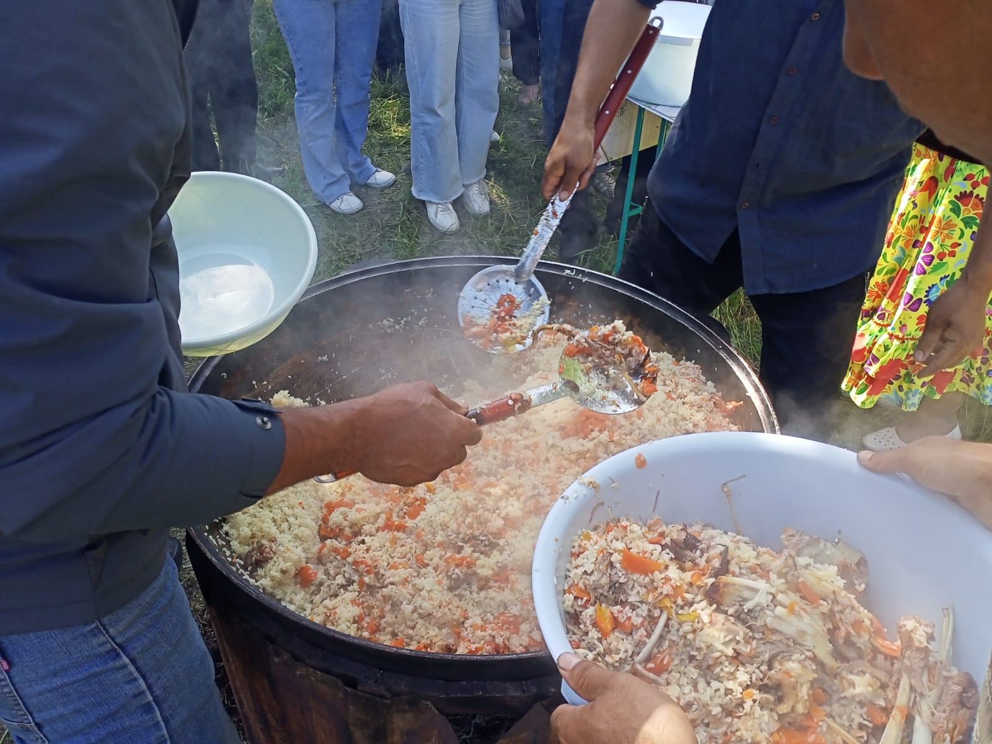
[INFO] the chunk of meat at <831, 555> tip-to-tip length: 0.10 m
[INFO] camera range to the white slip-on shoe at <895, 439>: 1.87 m
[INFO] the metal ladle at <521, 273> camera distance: 1.40 m
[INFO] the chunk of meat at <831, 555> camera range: 0.95 m
